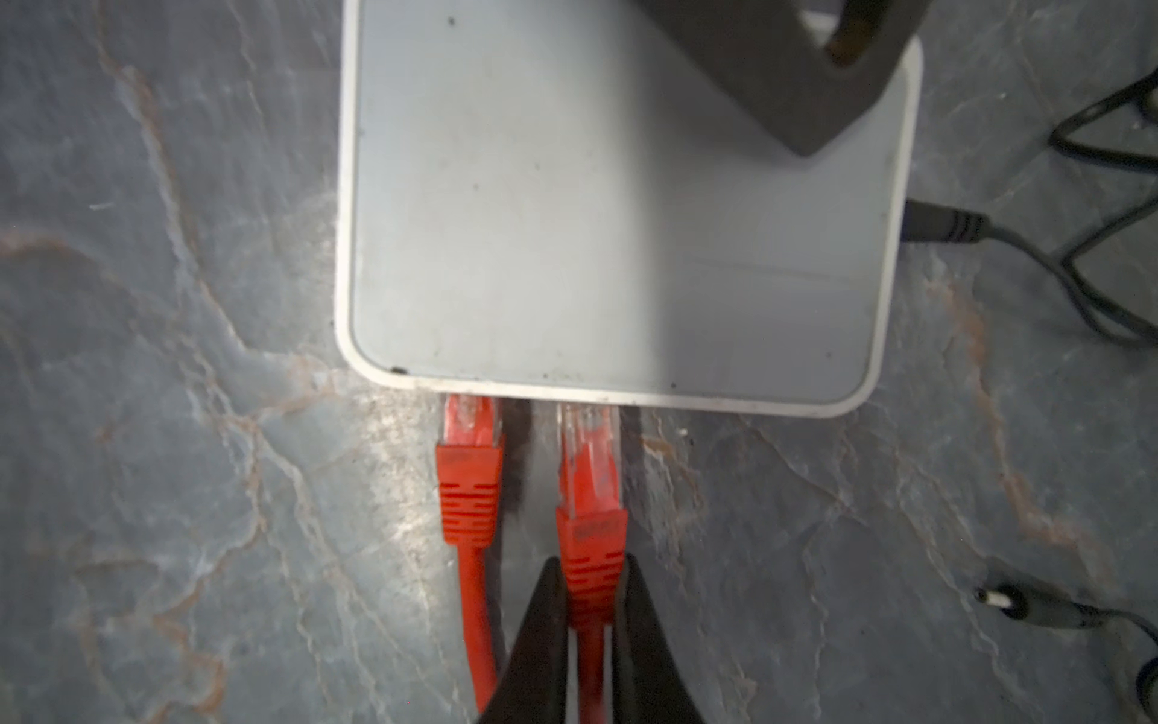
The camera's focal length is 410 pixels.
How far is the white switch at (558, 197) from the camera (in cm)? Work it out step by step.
Real span ≈ 10.6 cm
Edge pixels: (339, 183), (901, 221)
Span in pixels = sqrt((901 - 339)^2 + (221 - 183)^2) = 563 px
Depth = focal length * real span / span in pixels = 410 * 10.6 / 563 = 7.7 cm
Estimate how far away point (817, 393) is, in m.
0.083
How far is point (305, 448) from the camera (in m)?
0.094
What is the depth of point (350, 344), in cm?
7.3
